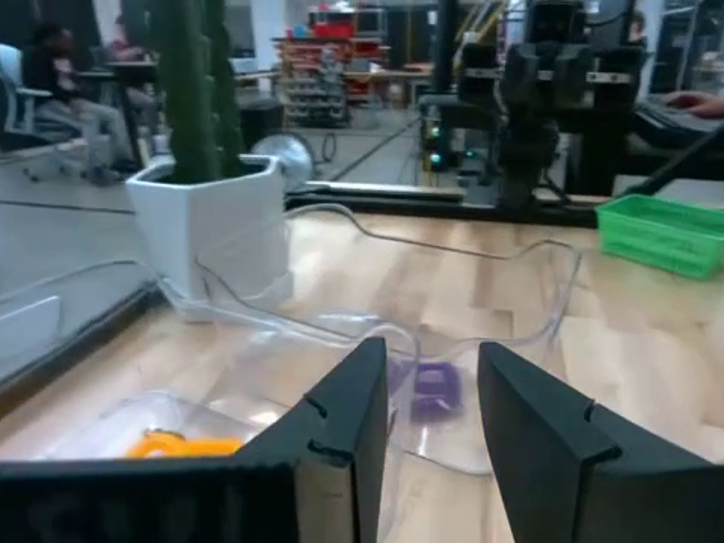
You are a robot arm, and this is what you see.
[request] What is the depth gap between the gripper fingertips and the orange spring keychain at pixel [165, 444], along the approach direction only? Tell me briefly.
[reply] 0.128 m ahead.
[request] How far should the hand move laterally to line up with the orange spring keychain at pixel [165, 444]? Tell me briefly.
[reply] About 0.140 m left.
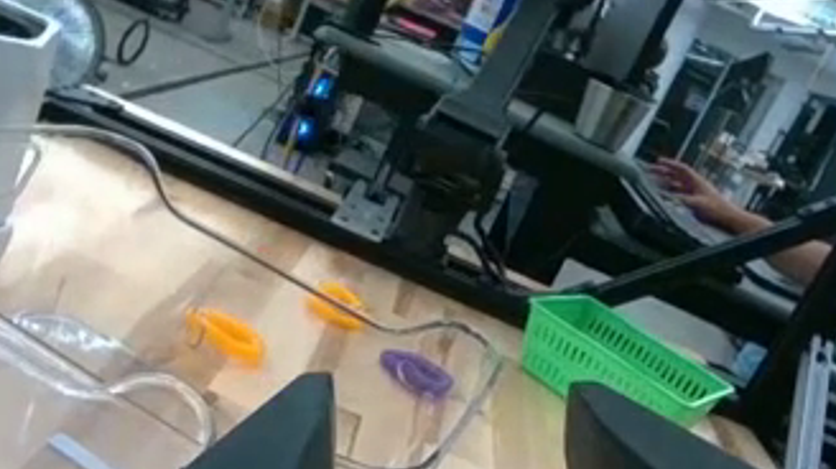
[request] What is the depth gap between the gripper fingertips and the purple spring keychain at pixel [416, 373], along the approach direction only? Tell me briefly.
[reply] 0.358 m ahead.
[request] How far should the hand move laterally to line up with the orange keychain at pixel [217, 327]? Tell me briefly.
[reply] About 0.103 m left.
